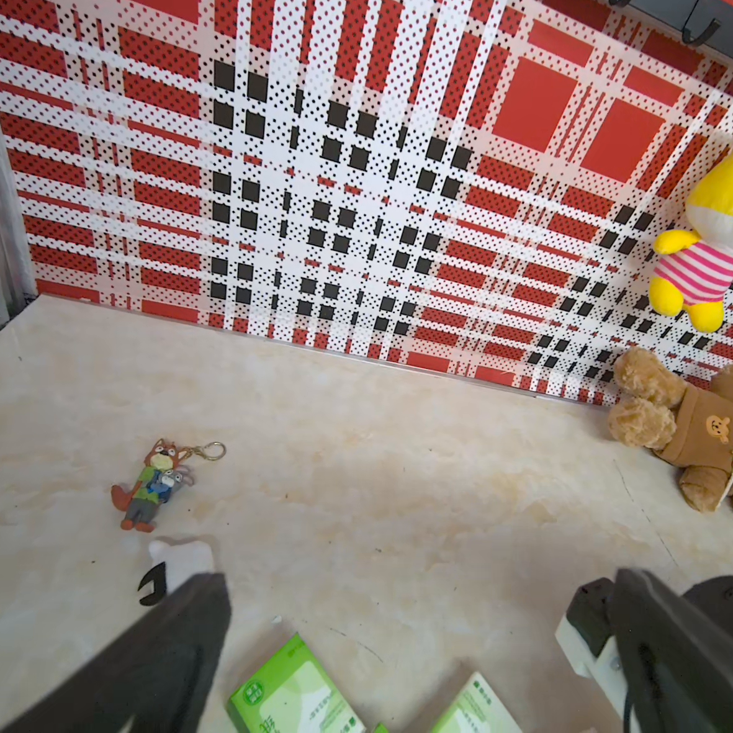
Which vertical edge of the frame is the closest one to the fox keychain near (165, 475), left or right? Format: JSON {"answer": "left"}
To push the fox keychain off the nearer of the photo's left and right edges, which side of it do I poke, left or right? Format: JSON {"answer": "right"}
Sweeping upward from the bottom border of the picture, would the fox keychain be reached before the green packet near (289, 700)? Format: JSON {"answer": "no"}
